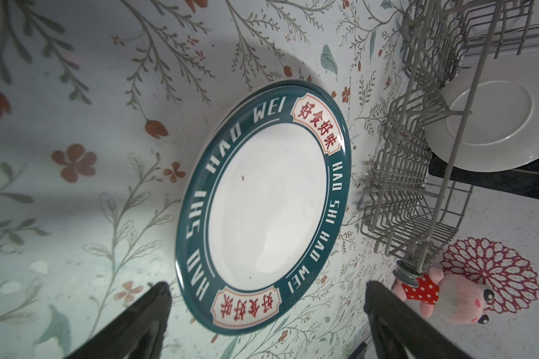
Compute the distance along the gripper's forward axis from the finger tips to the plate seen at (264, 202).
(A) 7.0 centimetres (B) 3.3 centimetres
A
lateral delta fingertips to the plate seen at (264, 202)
0.7 centimetres left.
